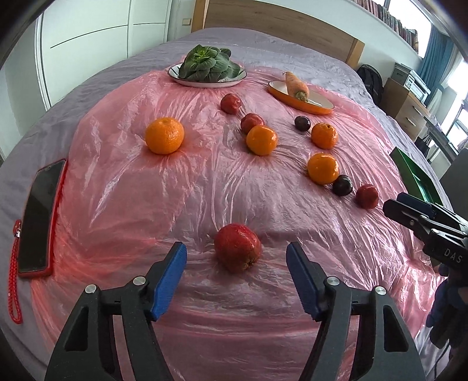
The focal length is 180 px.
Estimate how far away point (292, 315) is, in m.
0.11
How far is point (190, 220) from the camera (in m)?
0.14
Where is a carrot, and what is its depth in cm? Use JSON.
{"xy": [296, 88], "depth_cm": 31.9}
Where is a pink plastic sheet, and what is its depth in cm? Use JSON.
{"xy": [129, 201], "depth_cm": 13.8}
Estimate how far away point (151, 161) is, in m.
0.17
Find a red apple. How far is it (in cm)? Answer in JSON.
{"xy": [237, 246], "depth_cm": 11.9}
